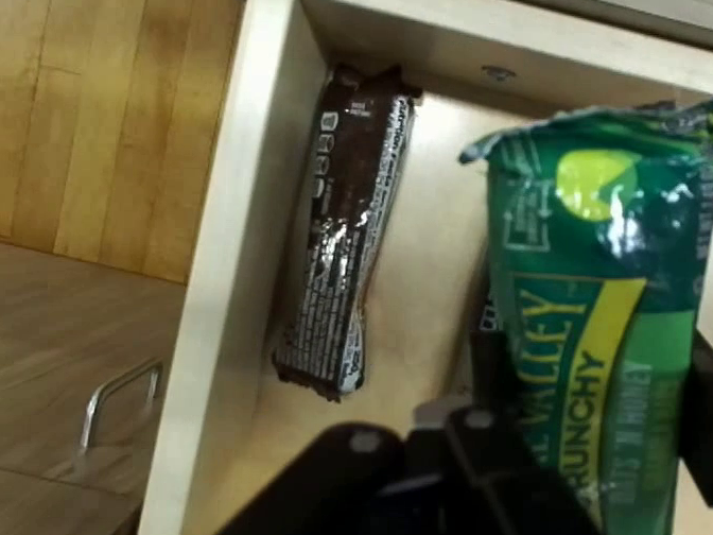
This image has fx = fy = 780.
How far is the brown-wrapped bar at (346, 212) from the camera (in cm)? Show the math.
Physical size ≈ 12.4 cm
Edge pixels: (312, 389), (374, 74)
Size in pixels = sqrt((374 - 312)^2 + (389 - 74)^2) = 321 px
Distance from the camera = focal length * physical size / size in pixels = 780 * 12.4 / 321 = 30.1 cm
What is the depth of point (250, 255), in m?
0.25
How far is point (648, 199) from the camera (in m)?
0.14
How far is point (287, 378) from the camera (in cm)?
31.3
